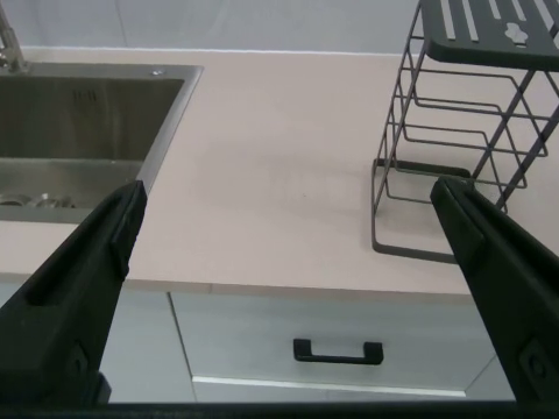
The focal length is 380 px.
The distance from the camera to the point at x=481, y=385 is 48.2 centimetres.
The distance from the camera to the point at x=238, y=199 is 40.9 centimetres.
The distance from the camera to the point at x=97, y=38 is 71.4 centimetres.
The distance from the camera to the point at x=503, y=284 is 9.3 centimetres.
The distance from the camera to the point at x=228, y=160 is 46.2 centimetres.
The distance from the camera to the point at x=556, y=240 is 38.8 centimetres.
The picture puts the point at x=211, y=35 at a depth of 71.8 centimetres.
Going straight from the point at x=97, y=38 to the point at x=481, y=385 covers 83.7 centimetres.
